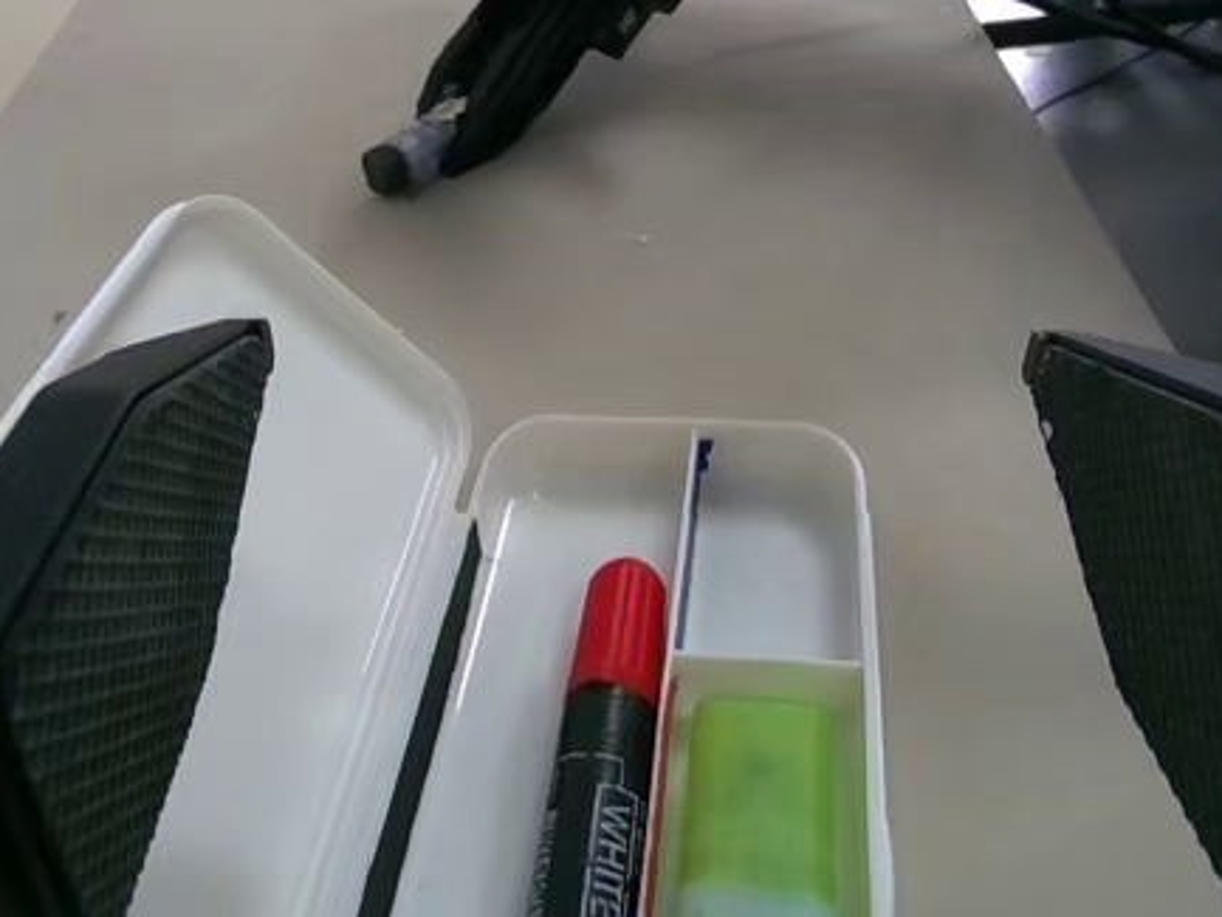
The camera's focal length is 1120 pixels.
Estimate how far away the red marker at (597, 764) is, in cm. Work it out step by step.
Physical size ~ 1.7 cm
Endpoints: (556, 759), (654, 771)
Apparent size = sqrt((654 - 556)**2 + (771 - 759)**2) = 99 px
Depth = focal length * physical size / apparent size = 1120 * 1.7 / 99 = 19.2 cm
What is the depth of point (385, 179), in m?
0.361
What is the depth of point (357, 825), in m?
0.195
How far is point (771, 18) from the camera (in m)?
0.430
